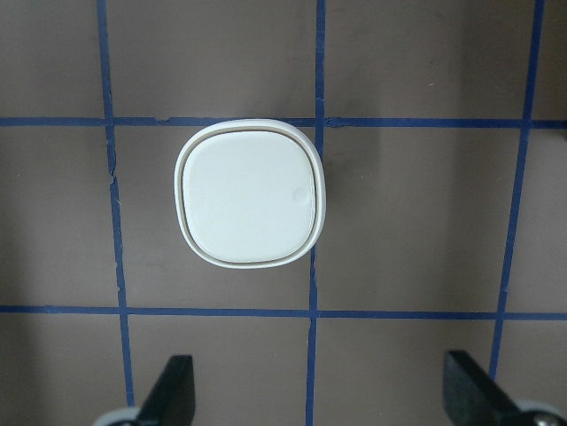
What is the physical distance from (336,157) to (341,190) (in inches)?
1.56

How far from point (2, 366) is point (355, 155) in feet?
1.787

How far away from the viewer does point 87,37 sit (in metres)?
0.451

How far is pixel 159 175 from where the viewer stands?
48.6 centimetres

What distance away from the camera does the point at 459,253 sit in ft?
1.647

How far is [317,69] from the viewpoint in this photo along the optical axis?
0.458m

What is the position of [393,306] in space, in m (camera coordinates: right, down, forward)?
(0.133, 0.122, 0.519)

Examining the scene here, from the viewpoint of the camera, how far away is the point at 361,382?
54.3 cm

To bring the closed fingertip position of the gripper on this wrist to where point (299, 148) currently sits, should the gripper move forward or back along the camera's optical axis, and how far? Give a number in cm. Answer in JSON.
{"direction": "forward", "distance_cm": 18.3}

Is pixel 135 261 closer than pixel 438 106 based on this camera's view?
No

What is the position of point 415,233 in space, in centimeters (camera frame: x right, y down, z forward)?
(15.3, 2.9, 49.8)

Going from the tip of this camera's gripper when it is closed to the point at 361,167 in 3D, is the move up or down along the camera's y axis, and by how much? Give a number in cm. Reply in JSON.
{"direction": "up", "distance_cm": 11.0}

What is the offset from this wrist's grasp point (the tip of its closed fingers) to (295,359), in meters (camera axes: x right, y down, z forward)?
(-0.002, 0.136, 0.378)

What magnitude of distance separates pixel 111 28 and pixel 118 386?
450mm

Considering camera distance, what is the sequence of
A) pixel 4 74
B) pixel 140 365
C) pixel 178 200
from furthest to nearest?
pixel 140 365, pixel 4 74, pixel 178 200

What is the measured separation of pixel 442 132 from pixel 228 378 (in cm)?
41.2

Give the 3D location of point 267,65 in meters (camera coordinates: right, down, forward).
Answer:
(-0.024, -0.162, 0.458)

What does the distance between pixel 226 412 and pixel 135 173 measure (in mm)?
340

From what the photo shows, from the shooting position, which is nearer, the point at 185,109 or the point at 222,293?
the point at 185,109

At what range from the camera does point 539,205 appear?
0.487 m

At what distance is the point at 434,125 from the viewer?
46.9 centimetres

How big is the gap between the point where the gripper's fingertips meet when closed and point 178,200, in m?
0.232

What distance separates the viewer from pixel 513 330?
523mm

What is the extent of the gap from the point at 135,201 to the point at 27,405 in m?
0.338

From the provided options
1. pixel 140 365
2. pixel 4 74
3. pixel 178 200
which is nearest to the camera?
pixel 178 200

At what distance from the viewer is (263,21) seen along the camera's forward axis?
448 millimetres

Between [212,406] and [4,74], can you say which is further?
[212,406]
